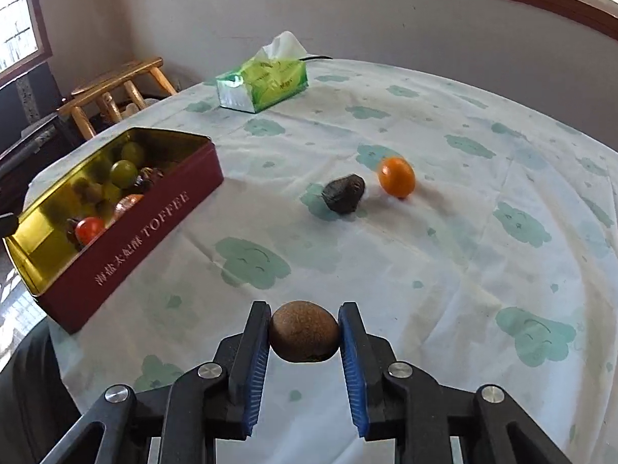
**With respect to the small round brown fruit located at x=304, y=334, where is the dark wrinkled lumpy fruit located at x=344, y=192 in depth from the camera: closer or farther?
Options: closer | farther**
farther

**Is the dark wrinkled lumpy fruit located at x=344, y=192 narrow enough relative to a 10mm gripper opening?
Options: No | Yes**
No

**Given the dark wrinkled lumpy fruit located at x=344, y=192, is the small round brown fruit located at x=304, y=334 down or up from it in the picture?
Options: up | down**
down

